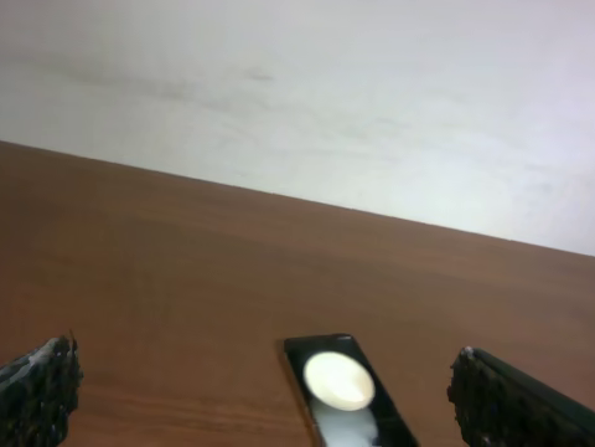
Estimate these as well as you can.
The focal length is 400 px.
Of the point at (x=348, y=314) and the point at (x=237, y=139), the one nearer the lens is the point at (x=348, y=314).
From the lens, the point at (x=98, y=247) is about 16.3 inches away.
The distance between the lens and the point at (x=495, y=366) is 3.4 inches.
